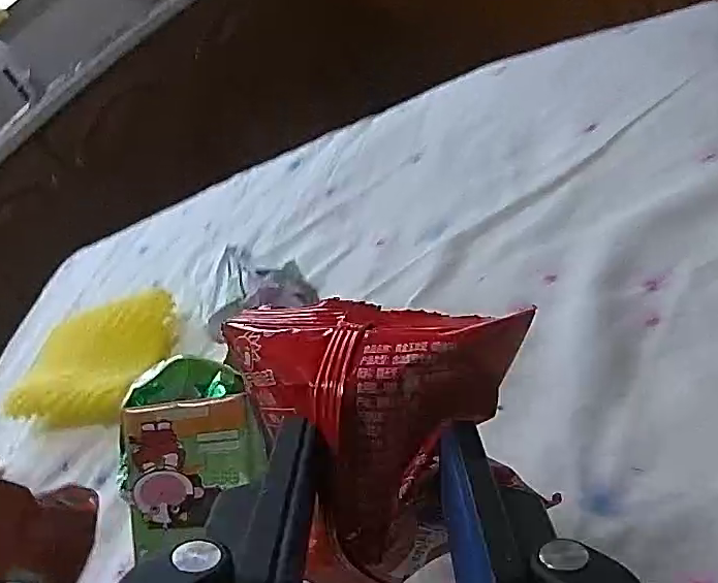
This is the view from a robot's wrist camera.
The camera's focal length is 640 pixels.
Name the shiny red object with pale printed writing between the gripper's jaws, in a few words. A food wrapper
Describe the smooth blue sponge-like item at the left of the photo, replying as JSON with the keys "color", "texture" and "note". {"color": "yellow", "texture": "rough, bristly", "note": "The sponge-like item at the left is yellow and bristly, not smooth and blue."}
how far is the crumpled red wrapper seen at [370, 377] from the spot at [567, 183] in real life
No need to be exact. 8 in.
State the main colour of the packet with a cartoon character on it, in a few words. Green
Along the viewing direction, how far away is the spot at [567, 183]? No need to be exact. 12 in.
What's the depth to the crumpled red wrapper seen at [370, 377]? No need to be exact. 5 in.
